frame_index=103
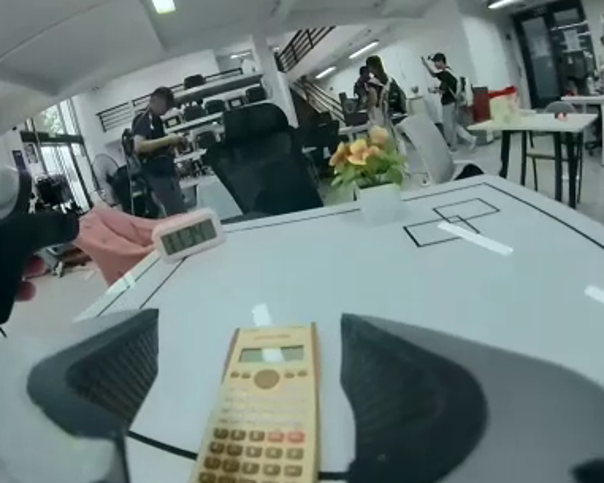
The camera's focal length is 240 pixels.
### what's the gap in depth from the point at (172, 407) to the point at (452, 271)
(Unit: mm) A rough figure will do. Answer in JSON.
{"estimate_mm": 98}

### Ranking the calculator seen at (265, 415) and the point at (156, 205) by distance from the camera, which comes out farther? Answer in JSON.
{"estimate": "point at (156, 205)"}

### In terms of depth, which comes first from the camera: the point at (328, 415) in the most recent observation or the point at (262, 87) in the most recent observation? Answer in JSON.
{"estimate": "point at (328, 415) in the most recent observation"}

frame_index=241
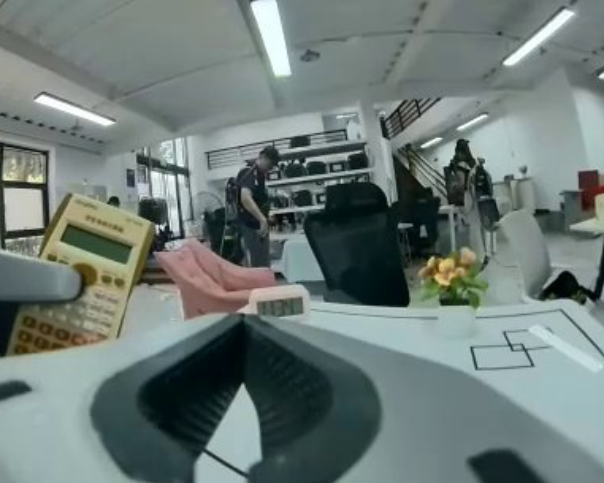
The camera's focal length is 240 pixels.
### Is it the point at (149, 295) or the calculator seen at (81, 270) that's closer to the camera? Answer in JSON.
{"estimate": "calculator seen at (81, 270)"}

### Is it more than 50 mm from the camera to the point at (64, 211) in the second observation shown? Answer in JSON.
{"estimate": true}

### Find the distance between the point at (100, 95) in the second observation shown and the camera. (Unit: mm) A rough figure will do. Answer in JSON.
{"estimate_mm": 1885}

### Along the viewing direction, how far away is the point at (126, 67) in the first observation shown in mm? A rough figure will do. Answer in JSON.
{"estimate_mm": 2237}

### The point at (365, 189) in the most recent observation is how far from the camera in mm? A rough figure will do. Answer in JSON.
{"estimate_mm": 1196}

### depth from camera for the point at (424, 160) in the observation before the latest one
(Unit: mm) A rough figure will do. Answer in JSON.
{"estimate_mm": 1005}

